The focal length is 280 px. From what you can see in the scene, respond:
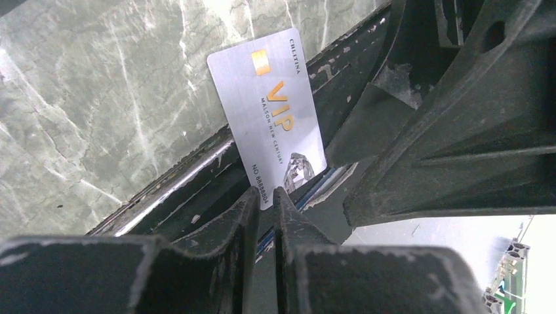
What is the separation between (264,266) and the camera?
6.31 inches

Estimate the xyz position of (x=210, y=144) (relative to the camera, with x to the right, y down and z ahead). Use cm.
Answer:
(-3.1, -0.7, 13.4)

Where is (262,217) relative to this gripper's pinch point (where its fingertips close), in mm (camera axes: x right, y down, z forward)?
(-2, 15, 9)

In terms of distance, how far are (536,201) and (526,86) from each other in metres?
0.04

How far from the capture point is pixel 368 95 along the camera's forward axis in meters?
0.16

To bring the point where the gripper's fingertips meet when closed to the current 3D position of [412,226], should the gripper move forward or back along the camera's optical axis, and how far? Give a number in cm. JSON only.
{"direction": "forward", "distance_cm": 11.3}

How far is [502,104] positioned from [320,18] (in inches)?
3.98

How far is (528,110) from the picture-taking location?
95mm

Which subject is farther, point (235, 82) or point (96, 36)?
point (235, 82)

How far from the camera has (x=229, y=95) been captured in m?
0.13

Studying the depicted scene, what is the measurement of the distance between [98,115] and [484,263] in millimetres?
539

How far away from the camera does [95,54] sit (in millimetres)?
101

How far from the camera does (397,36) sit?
0.15 meters

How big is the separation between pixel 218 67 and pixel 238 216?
0.227ft

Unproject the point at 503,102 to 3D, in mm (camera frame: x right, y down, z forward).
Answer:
(77, -19, 95)

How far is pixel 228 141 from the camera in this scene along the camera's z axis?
0.14 metres

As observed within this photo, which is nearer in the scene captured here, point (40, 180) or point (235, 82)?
point (40, 180)

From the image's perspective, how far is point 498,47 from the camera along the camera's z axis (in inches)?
3.21

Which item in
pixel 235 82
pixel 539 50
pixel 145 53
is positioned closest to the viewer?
pixel 539 50

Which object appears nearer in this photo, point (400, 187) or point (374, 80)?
point (400, 187)

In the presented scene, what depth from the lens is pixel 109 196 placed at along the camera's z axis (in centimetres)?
11.3

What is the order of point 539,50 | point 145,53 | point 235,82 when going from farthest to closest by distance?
point 235,82
point 145,53
point 539,50

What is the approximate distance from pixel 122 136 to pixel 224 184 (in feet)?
0.17

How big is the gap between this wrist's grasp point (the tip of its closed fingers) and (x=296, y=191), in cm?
2.4

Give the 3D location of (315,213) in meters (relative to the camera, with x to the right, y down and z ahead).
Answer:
(0.024, 0.034, 0.177)

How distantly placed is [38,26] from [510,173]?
17.2 centimetres

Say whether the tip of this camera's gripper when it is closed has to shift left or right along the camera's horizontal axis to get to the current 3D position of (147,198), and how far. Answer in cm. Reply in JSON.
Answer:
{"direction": "left", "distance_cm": 5.0}
